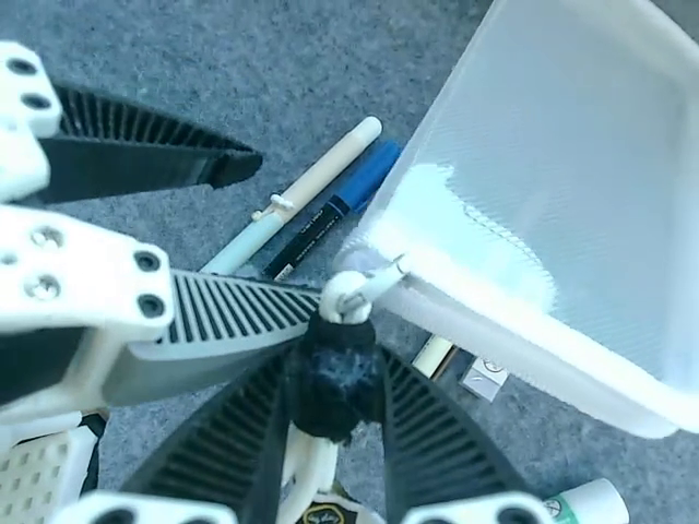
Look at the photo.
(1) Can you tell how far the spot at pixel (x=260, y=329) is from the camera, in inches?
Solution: 4.6 in
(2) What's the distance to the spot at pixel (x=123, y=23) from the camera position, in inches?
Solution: 11.0 in
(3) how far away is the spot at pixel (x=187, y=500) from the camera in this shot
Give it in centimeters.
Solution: 7.8 cm
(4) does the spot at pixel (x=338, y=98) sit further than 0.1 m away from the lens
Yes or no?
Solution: yes
